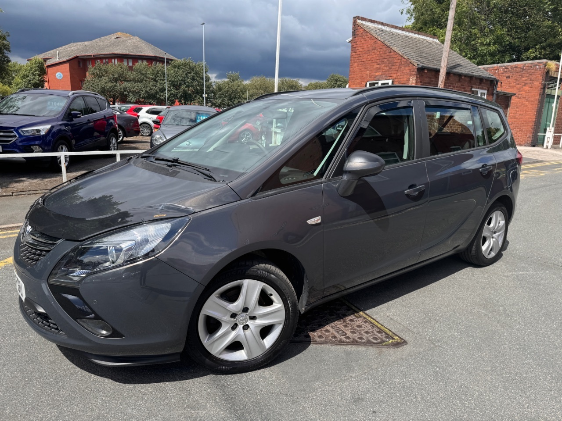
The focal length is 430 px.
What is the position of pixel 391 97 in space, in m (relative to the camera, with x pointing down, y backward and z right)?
(-0.90, -3.41, 0.88)

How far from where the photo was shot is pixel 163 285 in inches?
88.7

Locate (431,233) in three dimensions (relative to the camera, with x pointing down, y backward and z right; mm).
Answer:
(200, -3646, 1282)

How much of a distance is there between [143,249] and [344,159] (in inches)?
58.3

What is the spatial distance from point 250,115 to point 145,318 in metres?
1.94

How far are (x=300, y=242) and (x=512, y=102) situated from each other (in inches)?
1076

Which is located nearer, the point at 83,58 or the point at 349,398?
the point at 349,398

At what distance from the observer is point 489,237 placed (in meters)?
4.53

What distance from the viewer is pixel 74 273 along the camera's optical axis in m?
2.23

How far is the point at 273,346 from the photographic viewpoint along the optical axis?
8.88 ft

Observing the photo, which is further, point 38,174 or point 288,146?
point 38,174

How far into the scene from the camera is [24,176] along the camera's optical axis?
916 centimetres

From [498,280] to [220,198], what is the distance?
10.6ft

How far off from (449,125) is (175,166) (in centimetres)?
244

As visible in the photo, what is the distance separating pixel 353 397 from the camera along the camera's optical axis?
2.45 metres

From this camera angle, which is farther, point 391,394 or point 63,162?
point 63,162

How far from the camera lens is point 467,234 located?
163 inches

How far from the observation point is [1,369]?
2.62m

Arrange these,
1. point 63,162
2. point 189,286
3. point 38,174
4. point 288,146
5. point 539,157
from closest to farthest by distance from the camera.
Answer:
point 189,286
point 288,146
point 63,162
point 38,174
point 539,157

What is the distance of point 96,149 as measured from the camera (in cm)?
1113

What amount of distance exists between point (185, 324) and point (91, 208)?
0.90m

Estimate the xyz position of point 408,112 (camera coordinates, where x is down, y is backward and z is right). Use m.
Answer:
(-0.81, -3.51, 1.05)

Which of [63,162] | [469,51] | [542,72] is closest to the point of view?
[63,162]
